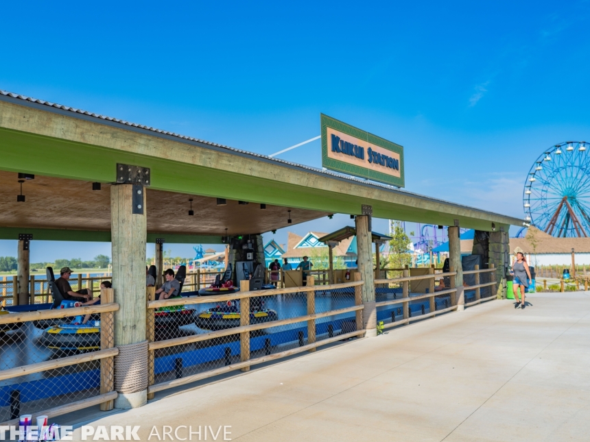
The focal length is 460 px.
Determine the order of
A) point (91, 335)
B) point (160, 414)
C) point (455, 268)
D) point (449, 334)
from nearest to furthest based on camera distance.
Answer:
point (160, 414), point (91, 335), point (449, 334), point (455, 268)

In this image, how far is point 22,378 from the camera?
19.4 ft

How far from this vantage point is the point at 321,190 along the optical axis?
804 centimetres

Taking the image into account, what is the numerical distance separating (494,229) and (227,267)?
11160 mm

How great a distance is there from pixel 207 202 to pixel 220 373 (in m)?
6.64

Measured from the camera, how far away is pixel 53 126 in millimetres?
4313

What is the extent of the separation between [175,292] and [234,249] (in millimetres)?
11378

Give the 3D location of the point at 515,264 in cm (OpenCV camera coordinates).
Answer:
(675, 132, 1372)

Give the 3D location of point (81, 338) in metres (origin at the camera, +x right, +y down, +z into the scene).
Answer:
(-3.39, 1.88, 7.49)

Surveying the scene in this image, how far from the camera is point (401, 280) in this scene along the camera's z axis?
10.1m

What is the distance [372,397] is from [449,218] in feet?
31.2

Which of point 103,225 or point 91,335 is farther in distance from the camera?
point 103,225

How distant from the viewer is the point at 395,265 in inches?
1715

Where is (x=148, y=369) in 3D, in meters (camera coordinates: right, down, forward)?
(-1.70, 1.72, 5.42)

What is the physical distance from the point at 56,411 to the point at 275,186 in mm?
4370

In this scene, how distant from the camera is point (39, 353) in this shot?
24.9 feet

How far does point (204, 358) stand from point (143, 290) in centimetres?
191

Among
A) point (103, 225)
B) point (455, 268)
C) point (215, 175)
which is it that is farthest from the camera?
point (103, 225)

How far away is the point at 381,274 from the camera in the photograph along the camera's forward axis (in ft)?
63.7

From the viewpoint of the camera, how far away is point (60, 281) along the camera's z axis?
9229 mm

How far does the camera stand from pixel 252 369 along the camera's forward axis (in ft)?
21.8

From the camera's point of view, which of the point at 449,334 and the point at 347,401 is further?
the point at 449,334
